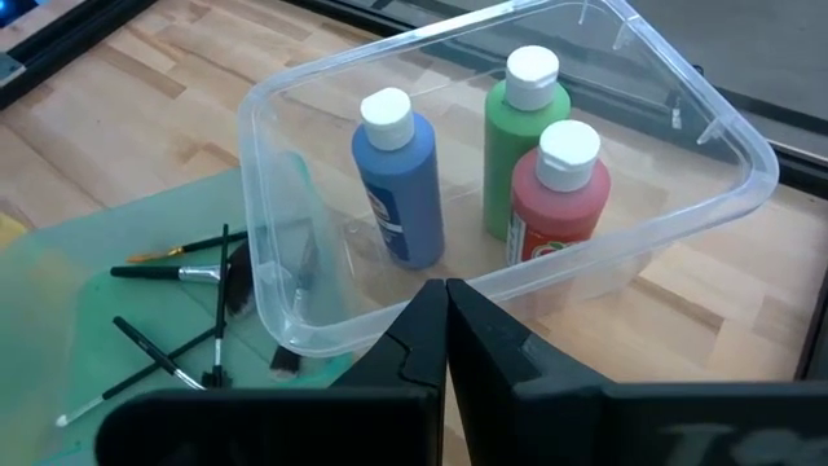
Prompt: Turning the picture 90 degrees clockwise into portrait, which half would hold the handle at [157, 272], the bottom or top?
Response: Top

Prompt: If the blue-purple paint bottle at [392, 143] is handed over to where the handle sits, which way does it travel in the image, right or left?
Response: Left

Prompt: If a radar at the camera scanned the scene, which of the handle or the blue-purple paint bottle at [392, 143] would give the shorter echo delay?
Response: The blue-purple paint bottle

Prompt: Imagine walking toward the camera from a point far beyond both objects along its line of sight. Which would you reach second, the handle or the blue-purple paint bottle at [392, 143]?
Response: The blue-purple paint bottle

